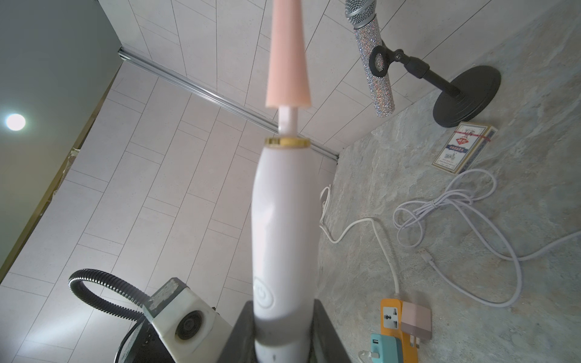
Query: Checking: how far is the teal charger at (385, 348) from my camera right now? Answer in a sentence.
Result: From the lens, the teal charger at (385, 348) is about 13.0 in away.
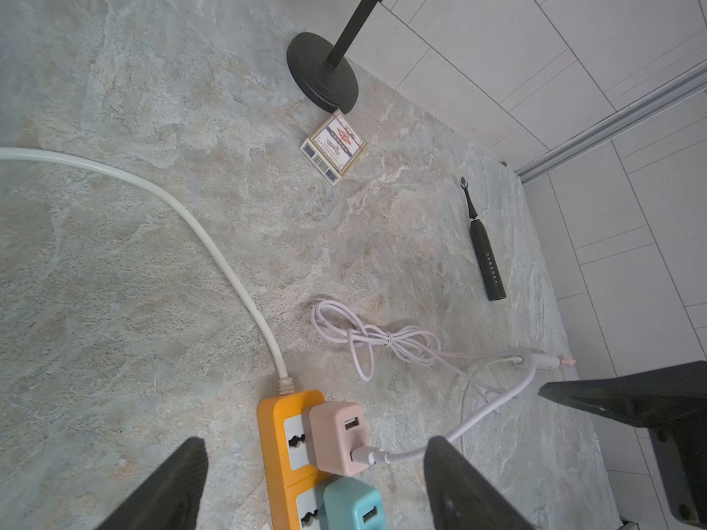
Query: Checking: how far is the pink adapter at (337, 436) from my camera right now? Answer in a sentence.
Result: From the lens, the pink adapter at (337, 436) is about 7.8 in away.
